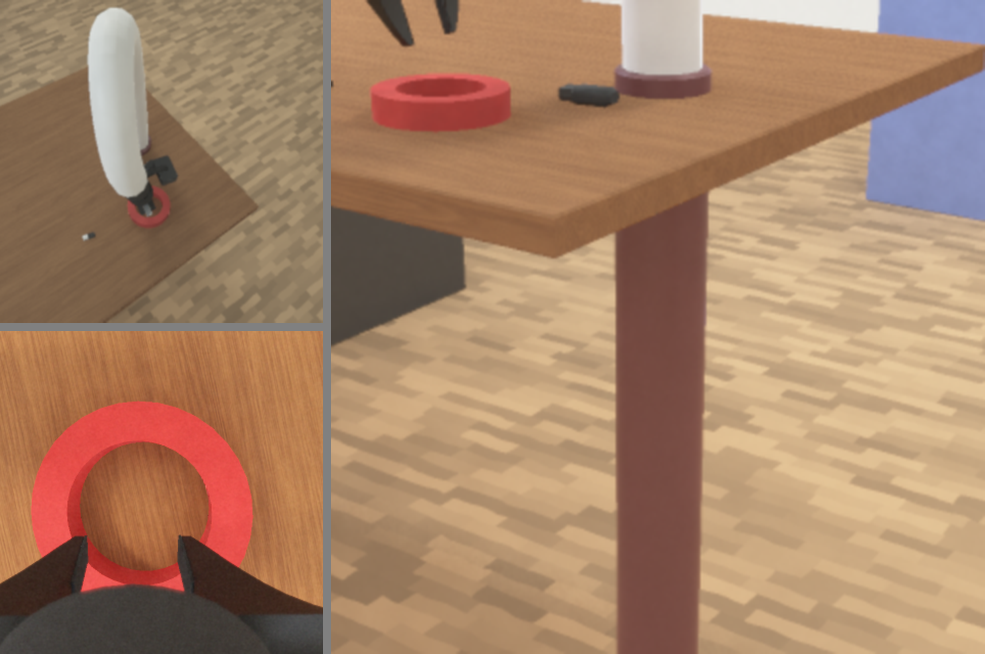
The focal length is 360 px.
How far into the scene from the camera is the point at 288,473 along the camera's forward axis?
20.3 centimetres

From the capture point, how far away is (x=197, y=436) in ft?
0.59

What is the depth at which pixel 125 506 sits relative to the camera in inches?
8.30

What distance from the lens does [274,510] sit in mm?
206

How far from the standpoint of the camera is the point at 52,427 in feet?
0.68
